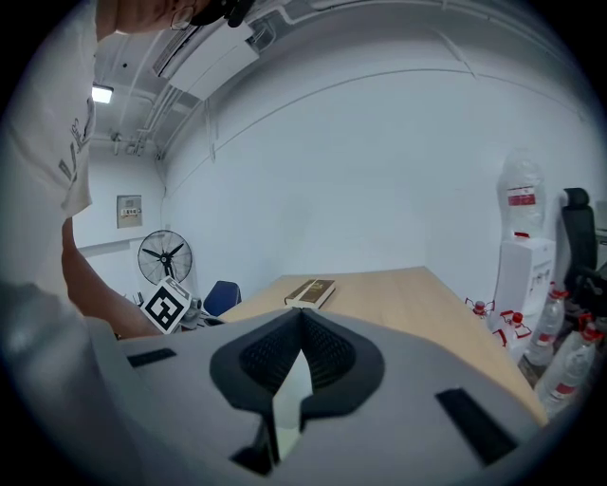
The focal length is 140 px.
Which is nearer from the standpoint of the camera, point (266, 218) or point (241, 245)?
point (266, 218)

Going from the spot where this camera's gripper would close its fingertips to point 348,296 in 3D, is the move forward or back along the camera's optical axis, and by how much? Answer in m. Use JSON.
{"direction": "forward", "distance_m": 0.508}

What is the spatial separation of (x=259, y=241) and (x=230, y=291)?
0.472m

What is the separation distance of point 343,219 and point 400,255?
0.419 meters

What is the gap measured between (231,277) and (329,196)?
4.104 feet

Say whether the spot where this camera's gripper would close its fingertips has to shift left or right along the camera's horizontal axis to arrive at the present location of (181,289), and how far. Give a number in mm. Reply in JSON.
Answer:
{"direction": "left", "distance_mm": 226}

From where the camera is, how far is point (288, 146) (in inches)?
38.11

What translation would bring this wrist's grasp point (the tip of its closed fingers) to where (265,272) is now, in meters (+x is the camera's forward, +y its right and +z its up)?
(1.091, -0.330, -0.235)

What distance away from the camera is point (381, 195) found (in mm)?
774

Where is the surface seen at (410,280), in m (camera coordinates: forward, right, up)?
(0.601, 0.526, -0.203)

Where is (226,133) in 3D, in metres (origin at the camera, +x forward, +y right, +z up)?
(1.229, -0.845, 1.154)

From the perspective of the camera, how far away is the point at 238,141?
1.156m

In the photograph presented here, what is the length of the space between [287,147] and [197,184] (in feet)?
4.316

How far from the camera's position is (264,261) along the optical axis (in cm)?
118.4

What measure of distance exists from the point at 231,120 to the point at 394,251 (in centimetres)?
194.8

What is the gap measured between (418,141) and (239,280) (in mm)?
1830

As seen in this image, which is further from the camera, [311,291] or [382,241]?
[382,241]

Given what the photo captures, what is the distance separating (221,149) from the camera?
1262 millimetres

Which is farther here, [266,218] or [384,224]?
[266,218]

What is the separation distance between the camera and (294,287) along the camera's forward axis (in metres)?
0.840

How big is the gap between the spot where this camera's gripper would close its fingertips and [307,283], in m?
0.659

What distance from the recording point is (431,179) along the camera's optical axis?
63.7 cm

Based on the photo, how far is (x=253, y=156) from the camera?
110.4 cm

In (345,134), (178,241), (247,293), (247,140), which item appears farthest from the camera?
(178,241)

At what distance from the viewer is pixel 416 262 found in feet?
2.398

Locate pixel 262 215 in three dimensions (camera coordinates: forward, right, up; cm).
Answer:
(113.2, -34.1, 19.3)

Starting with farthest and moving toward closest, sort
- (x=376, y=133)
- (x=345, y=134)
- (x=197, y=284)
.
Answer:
(x=197, y=284), (x=345, y=134), (x=376, y=133)
